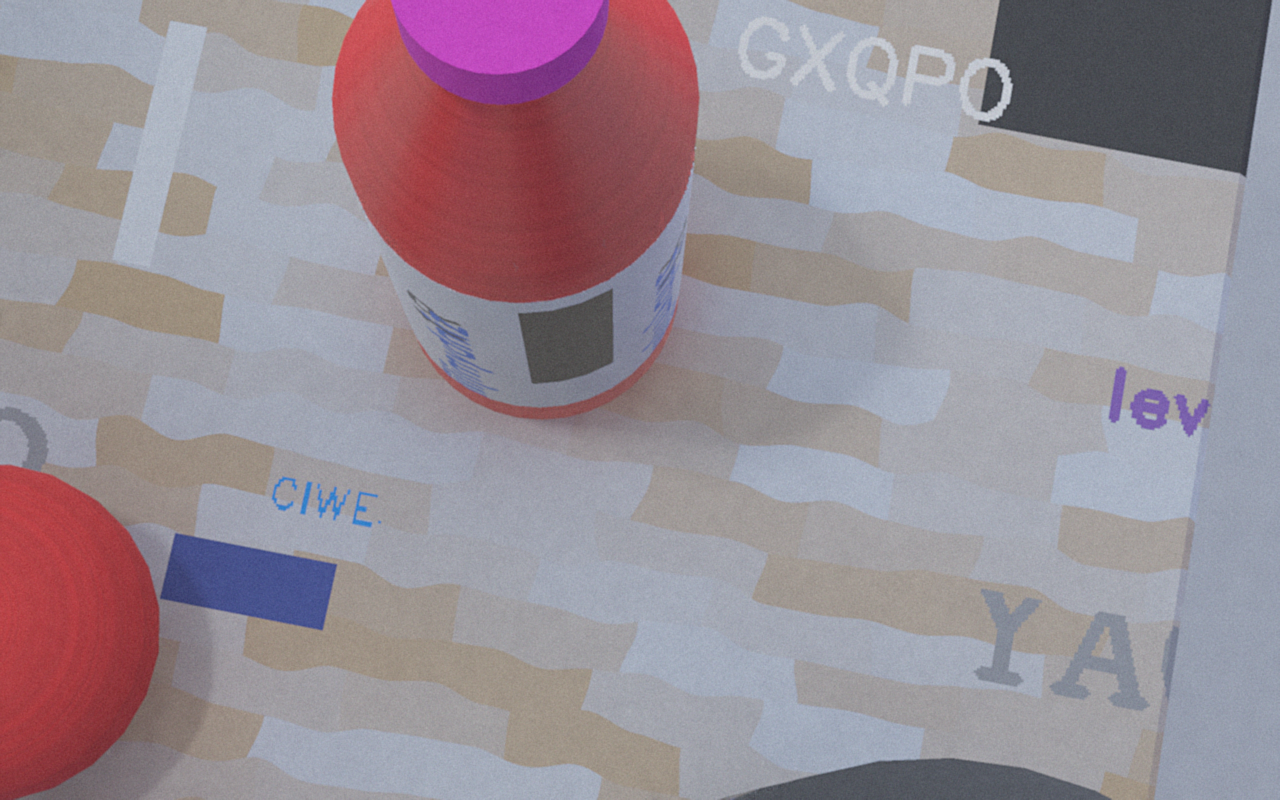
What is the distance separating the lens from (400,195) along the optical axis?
34.7cm

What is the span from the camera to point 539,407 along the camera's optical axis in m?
0.465

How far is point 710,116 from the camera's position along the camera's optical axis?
1.614 ft

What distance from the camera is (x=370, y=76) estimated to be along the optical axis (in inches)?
13.45

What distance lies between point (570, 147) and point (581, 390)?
126 millimetres

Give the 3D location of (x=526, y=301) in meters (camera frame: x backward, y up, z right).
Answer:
(-0.371, 0.016, -0.019)

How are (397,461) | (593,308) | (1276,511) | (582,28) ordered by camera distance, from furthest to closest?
(1276,511) > (397,461) > (593,308) > (582,28)

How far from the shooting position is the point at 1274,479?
1175 millimetres

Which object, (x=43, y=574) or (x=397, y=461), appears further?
(x=397, y=461)

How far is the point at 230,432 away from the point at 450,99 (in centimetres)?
17.3

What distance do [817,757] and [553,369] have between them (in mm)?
103

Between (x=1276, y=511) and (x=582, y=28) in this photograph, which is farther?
(x=1276, y=511)

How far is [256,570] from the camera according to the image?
1.551 ft

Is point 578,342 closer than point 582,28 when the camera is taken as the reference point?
No

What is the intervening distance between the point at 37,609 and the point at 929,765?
8.95 inches

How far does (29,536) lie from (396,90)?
13.5cm

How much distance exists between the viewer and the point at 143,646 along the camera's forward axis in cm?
43.3

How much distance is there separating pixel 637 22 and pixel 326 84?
16.7cm

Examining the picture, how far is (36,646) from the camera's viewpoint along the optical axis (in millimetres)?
413

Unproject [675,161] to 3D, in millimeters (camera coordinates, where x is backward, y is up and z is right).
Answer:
(-355, 37, 6)

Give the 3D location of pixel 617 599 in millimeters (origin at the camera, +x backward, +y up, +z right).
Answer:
(-472, -42, -5)

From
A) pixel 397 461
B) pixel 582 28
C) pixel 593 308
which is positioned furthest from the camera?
pixel 397 461

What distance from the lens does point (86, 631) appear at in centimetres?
41.9
